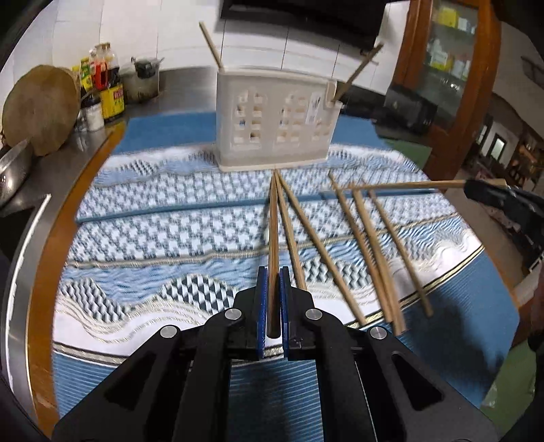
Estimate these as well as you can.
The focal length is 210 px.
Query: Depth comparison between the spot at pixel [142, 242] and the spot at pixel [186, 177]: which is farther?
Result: the spot at pixel [186, 177]
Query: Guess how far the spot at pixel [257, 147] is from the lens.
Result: about 285 millimeters
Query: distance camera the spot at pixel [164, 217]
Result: about 218 millimeters
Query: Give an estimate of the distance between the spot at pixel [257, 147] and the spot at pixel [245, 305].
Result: about 242 millimeters
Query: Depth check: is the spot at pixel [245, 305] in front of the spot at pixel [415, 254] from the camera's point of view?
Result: yep
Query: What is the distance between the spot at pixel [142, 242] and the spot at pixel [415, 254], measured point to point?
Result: about 334 millimeters
